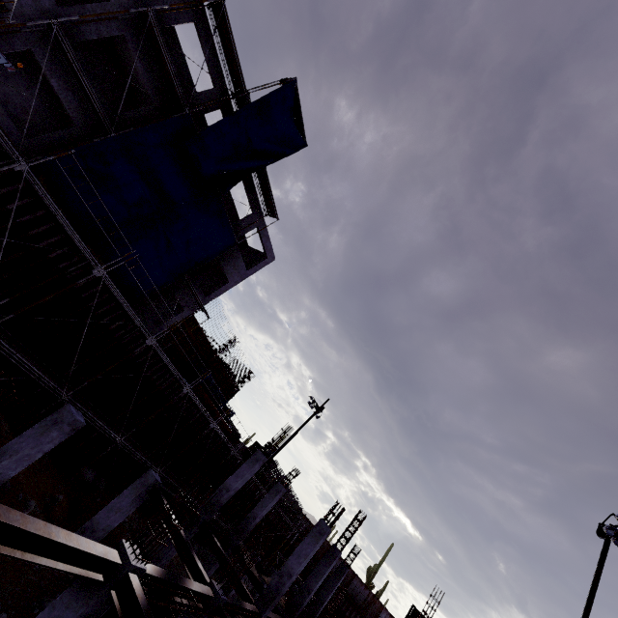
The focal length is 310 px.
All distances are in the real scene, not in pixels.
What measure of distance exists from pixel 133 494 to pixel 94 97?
55.4 ft

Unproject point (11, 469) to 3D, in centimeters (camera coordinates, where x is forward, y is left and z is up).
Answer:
(852, 822, -443)

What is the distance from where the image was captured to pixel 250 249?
1129 inches

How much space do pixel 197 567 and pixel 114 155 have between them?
57.4ft

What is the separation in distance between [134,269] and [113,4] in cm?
1221

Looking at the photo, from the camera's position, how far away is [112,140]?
14.6m

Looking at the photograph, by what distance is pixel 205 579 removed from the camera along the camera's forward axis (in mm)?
9953

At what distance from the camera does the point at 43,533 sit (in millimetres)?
4773

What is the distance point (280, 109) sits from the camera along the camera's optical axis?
19625mm

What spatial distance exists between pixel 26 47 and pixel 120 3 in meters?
4.66

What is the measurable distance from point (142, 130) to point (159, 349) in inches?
424

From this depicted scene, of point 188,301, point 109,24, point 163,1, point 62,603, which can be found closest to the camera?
point 62,603

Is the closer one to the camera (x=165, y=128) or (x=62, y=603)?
(x=62, y=603)

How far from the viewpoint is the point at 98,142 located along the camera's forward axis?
560 inches

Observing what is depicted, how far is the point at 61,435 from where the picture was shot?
29.9 feet

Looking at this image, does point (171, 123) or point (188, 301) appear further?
point (188, 301)

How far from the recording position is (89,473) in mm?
15672

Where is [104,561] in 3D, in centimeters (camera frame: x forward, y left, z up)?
(596, 394, -487)

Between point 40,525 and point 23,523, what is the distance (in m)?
0.36

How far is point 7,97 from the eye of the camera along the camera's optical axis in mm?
15562

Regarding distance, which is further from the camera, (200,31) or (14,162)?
(200,31)

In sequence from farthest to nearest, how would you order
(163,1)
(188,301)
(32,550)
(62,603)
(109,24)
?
1. (188,301)
2. (163,1)
3. (109,24)
4. (62,603)
5. (32,550)

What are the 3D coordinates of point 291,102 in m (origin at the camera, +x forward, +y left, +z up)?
(20.05, 1.16, 13.38)
